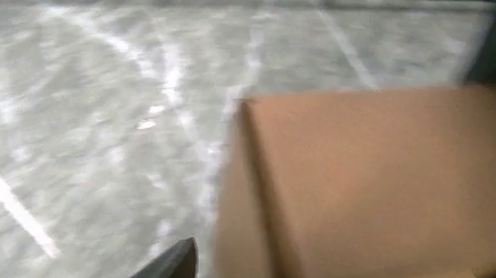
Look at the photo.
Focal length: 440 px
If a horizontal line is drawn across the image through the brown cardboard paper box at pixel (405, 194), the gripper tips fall below it.
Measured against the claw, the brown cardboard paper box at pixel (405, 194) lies right.
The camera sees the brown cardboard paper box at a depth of 9.2 cm.
